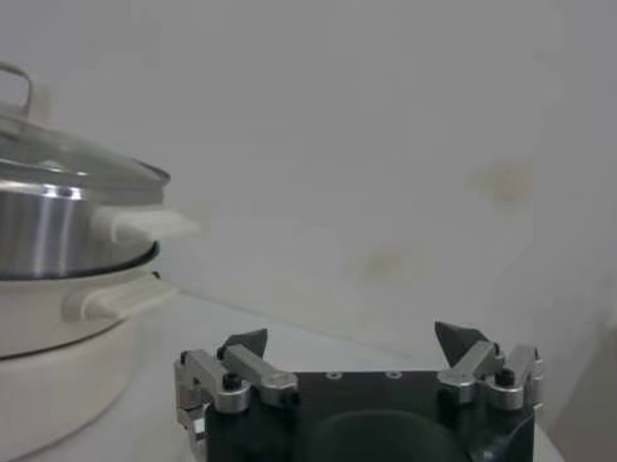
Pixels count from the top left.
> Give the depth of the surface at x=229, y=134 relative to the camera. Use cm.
69.9 centimetres
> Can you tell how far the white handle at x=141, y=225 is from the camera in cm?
30.3 centimetres
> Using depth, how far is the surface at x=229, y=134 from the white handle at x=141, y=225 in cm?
42.5 centimetres
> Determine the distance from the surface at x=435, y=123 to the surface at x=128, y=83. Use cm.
51.0 centimetres
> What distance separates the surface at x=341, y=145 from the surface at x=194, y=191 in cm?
26.0 centimetres
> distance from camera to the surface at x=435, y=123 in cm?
65.2 centimetres
